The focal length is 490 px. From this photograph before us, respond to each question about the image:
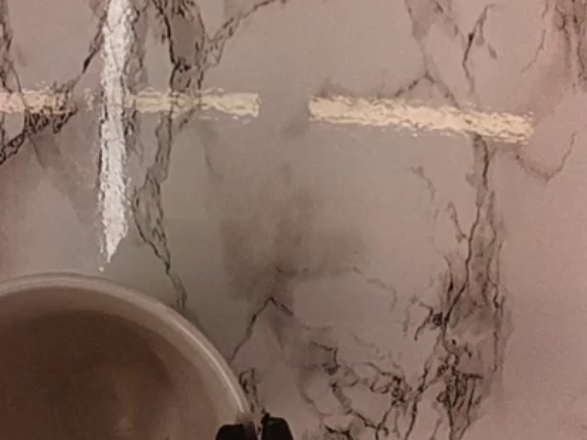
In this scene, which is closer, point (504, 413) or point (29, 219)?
point (29, 219)

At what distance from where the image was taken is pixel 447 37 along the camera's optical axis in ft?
0.537

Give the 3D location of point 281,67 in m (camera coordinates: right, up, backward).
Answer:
(-0.004, 0.053, -0.165)

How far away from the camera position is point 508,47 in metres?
0.165

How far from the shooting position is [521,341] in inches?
7.45

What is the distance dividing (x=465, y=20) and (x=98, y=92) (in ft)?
0.453

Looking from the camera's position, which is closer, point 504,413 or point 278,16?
point 278,16

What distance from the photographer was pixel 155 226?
175 millimetres

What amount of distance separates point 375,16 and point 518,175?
0.080 meters

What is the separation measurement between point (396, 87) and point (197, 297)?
4.19 inches

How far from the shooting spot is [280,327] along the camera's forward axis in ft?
0.606

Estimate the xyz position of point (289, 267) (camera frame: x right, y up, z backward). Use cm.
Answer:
(-0.1, -1.7, -18.0)

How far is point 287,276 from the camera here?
18.0cm

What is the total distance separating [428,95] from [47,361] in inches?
6.08

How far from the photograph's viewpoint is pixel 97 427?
15.0 cm

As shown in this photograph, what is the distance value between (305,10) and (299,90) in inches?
1.13

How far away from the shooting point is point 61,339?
129 mm

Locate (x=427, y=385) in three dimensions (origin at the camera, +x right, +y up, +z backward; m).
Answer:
(0.057, -0.069, -0.192)

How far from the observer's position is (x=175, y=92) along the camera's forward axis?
0.543 feet

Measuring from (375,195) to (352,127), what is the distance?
2.6cm
